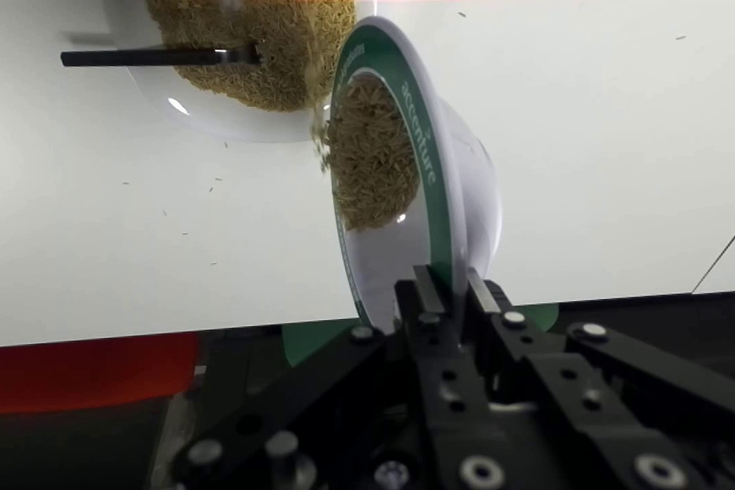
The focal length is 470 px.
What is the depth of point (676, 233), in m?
0.611
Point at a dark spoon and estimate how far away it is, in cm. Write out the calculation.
Position in the image: (137, 58)
Endpoints: (61, 59), (261, 53)
Size in the image = sqrt((261 - 61)**2 + (59 - 53)**2) = 200 px
True size ~ 15.4 cm
Depth = focal length * true size / size in the image = 470 * 15.4 / 200 = 36.2 cm
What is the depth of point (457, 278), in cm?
14.5
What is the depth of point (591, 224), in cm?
59.2
